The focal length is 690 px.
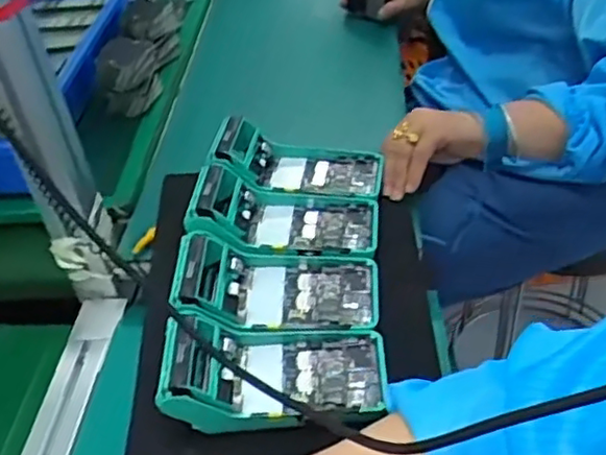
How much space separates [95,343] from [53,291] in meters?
0.119

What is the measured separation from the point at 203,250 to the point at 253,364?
4.01 inches

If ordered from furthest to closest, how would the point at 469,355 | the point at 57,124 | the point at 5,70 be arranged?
1. the point at 469,355
2. the point at 57,124
3. the point at 5,70

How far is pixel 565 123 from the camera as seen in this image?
2.060 ft

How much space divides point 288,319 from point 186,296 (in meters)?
0.088

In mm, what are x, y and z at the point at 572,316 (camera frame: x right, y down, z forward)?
(510, 169, 1289)

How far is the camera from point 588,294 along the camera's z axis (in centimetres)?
125.3

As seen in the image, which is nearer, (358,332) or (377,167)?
(358,332)

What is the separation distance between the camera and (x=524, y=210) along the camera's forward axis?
833mm

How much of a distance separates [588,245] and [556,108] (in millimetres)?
319

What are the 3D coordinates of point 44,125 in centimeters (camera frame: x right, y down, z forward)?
(-20.9, -8.2, 56.1)

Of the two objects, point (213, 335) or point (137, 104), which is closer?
point (213, 335)

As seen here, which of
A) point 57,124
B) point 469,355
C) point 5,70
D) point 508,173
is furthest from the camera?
point 469,355

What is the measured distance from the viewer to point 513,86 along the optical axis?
0.792 metres

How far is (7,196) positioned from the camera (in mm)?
731

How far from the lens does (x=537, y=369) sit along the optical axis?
1.300ft

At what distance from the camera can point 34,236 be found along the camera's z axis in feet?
2.295

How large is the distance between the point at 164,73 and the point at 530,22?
1.478 ft

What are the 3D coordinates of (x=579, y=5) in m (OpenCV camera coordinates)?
(0.274, -0.219, 0.673)

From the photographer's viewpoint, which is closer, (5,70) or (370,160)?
(5,70)

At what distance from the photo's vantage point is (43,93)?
0.548 meters

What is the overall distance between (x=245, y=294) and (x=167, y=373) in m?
0.127

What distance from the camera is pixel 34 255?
2.292 feet
